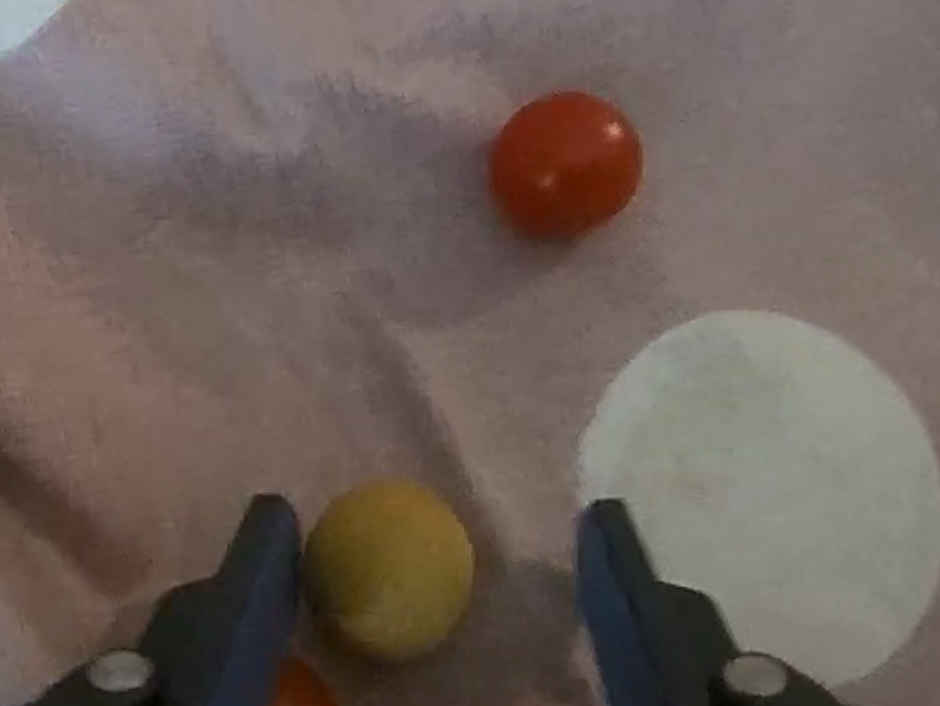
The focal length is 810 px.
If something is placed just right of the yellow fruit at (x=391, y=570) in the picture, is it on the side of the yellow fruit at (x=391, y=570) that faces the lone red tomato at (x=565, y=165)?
Yes
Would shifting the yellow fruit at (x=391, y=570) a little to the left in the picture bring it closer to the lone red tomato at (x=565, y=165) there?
No
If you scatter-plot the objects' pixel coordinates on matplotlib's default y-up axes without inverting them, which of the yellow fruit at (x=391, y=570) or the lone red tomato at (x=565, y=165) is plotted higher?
The yellow fruit
